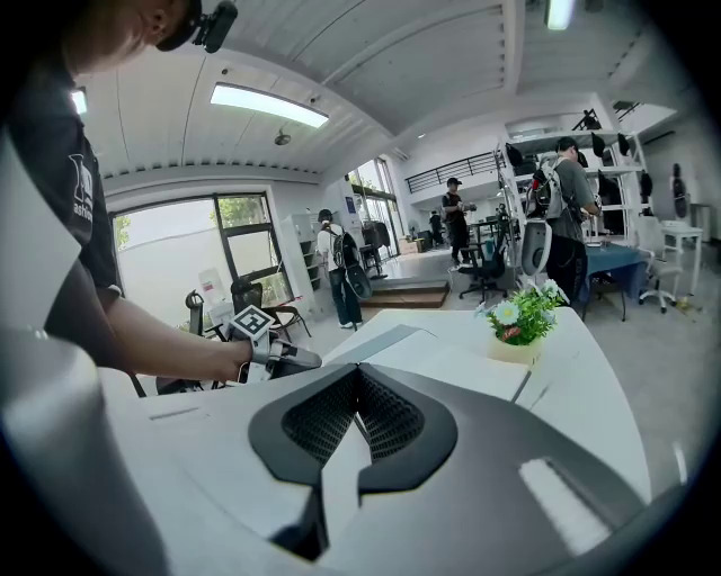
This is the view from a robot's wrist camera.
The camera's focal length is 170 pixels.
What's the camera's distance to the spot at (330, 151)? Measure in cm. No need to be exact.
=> 262 cm from the camera.
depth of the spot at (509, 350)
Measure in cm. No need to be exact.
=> It's 23 cm away.
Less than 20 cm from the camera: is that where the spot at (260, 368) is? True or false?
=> false
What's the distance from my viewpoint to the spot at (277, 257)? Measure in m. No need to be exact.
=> Looks like 3.10 m.
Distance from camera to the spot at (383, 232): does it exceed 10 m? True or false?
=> false
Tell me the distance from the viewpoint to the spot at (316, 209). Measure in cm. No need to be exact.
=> Around 348 cm.
